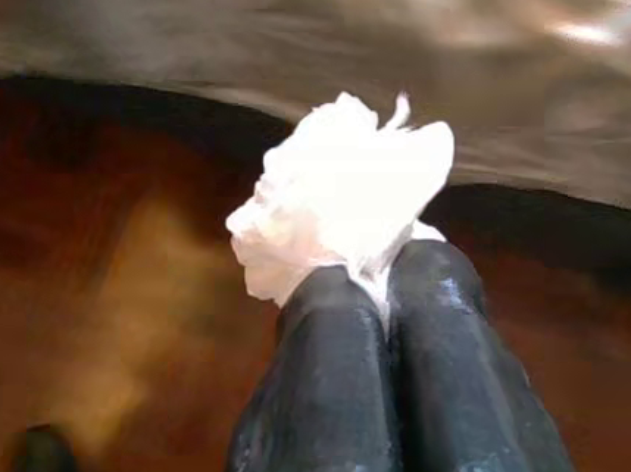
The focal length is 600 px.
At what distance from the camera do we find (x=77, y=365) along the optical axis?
0.85 meters

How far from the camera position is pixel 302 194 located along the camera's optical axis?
0.331 feet

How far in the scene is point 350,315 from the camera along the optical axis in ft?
0.22

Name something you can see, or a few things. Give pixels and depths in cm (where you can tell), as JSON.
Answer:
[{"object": "dark reddish-brown wooden floor", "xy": [77, 290]}, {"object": "crumpled white tissue", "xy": [340, 191], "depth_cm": 9.7}, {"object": "wrinkled beige sheet", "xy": [590, 68]}]

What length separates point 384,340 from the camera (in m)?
0.07

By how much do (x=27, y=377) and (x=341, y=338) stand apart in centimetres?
92.4

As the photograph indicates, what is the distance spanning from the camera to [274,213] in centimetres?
10.3

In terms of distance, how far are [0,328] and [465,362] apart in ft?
3.15

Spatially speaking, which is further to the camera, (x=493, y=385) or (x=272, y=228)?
(x=272, y=228)

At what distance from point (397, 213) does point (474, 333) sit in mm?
32

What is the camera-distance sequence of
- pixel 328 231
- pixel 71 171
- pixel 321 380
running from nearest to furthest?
pixel 321 380 < pixel 328 231 < pixel 71 171

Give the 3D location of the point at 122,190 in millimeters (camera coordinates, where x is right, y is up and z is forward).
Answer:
(-285, 68, 872)

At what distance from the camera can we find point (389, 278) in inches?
3.27

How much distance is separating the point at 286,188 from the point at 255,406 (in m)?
0.05

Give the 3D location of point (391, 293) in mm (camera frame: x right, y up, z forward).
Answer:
(10, -8, 78)

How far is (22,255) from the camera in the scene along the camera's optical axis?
88.7 cm

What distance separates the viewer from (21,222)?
89.0 centimetres
